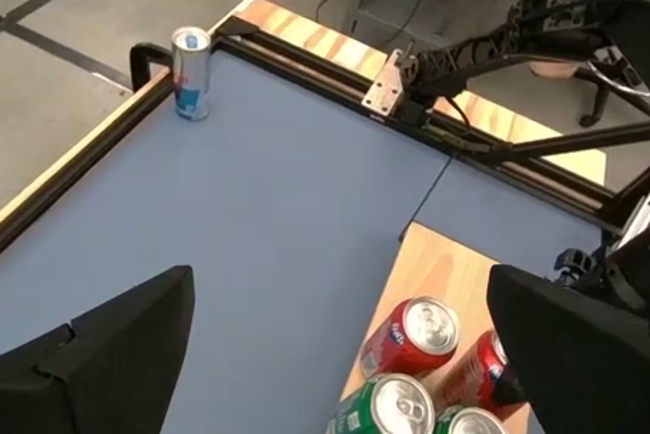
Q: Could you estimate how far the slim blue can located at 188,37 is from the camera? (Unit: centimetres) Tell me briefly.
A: Around 64.8 centimeters.
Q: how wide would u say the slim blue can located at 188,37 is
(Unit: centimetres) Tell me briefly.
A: Maybe 5.2 centimeters.
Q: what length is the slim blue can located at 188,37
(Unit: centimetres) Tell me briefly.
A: 13.8 centimeters.
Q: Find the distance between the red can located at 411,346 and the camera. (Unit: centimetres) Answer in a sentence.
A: It's roughly 39.8 centimeters from the lens.
